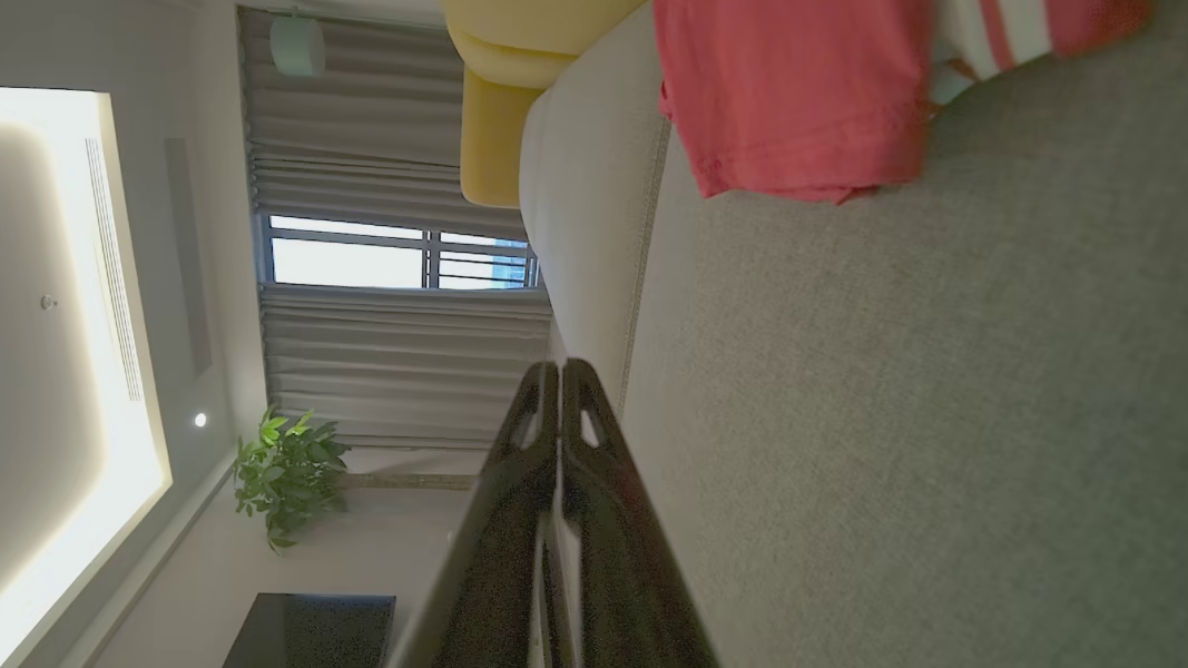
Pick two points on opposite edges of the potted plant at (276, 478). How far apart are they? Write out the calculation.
Physical size ≈ 69.5 cm
Edges: (237, 505), (334, 440)
Size in pixels = sqrt((334 - 237)^2 + (505 - 440)^2) = 117 px
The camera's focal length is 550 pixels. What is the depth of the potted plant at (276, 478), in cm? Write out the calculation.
Depth = focal length * physical size / size in pixels = 550 * 69.5 / 117 = 326.7 cm
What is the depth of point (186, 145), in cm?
325.7
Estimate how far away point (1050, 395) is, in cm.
11.4
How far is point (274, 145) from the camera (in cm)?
349.4
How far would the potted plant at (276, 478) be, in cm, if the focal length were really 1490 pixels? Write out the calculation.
Depth = focal length * physical size / size in pixels = 1490 * 69.5 / 117 = 885.1 cm
